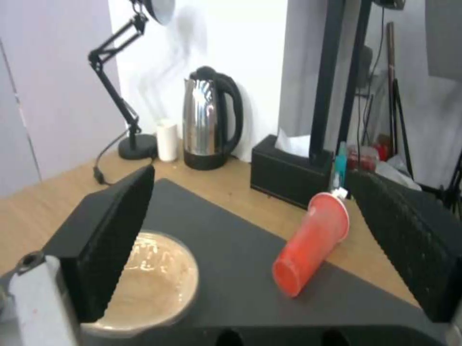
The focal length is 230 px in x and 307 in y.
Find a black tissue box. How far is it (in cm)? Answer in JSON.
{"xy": [292, 178], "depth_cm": 61.2}
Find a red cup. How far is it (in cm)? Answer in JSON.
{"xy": [325, 227], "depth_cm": 45.0}
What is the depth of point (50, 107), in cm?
99.7
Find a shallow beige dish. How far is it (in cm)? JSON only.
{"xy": [156, 289], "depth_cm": 38.8}
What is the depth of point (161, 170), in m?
0.76
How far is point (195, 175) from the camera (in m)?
0.74
